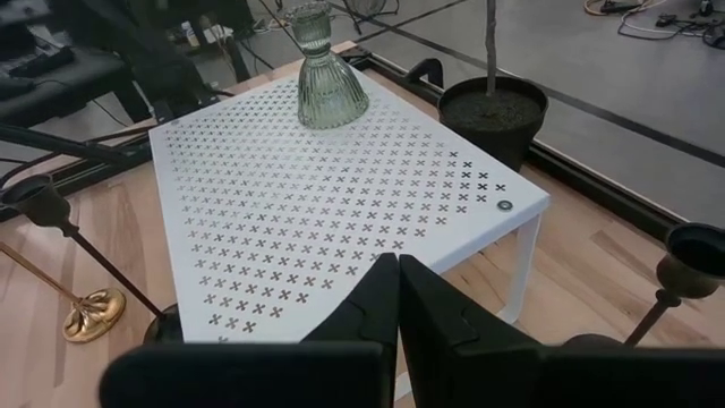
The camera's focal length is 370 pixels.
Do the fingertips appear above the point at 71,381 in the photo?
yes

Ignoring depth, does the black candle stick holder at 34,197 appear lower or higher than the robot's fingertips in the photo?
higher

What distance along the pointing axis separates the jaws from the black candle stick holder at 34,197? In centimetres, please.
13.5

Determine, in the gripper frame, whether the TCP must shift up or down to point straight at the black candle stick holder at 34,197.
down

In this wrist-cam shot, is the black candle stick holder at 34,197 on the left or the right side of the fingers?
left

